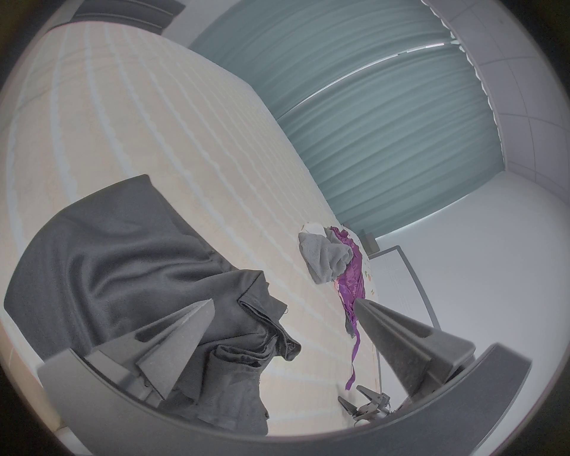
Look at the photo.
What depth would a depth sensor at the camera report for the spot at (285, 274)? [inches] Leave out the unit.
13.0
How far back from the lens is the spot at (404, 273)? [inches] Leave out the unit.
42.2
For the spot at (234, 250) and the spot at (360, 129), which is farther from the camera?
spot at (360, 129)
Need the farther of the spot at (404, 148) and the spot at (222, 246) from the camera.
spot at (404, 148)
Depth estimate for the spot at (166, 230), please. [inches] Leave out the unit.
5.8
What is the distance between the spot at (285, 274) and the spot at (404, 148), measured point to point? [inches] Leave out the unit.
65.9
